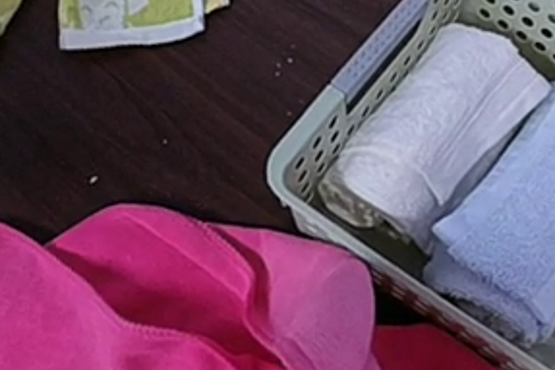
Going by the image alone, is the pink towel near (x=153, y=343) on the right or the left of the white cloth near (x=418, y=154)?
left
Considering only the image's vertical axis, to reach the white cloth near (x=418, y=154), which way does the pink towel near (x=153, y=343) need to move?
up
Is a gripper opening of 12 centimetres wide enough to fit around the white cloth near (x=418, y=154)? (yes/no)
yes
